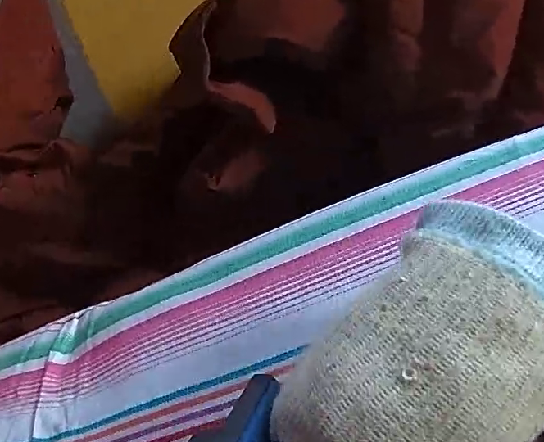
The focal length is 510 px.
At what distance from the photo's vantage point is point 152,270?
0.438 meters

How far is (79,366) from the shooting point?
0.190 meters

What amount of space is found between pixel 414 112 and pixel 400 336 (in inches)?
9.58

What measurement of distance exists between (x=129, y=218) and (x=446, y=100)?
0.271 meters

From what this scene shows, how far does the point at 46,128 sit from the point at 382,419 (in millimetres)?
557

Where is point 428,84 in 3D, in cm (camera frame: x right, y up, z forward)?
(9.6, 8.8, 30.1)

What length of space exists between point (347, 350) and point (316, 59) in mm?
252

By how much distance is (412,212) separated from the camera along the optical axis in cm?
17.6

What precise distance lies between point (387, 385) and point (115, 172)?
1.202 feet

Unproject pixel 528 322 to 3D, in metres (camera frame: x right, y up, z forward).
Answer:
(0.050, -0.020, 0.089)

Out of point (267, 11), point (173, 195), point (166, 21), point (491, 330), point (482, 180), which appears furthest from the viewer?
point (166, 21)

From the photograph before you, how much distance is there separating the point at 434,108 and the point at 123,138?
28.2 centimetres

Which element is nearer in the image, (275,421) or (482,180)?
(275,421)

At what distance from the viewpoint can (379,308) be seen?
4.05 inches

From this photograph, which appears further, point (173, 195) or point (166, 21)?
point (166, 21)

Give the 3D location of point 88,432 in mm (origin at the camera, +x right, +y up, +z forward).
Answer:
(-71, -73, 163)

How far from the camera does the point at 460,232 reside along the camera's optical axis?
11.0 cm

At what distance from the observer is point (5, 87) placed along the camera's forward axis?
1.702ft

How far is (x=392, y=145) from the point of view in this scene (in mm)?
329

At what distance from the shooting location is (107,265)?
443mm

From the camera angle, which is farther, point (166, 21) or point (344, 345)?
point (166, 21)

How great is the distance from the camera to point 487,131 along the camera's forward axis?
0.972ft

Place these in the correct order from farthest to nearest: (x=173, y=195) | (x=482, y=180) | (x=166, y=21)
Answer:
(x=166, y=21), (x=173, y=195), (x=482, y=180)
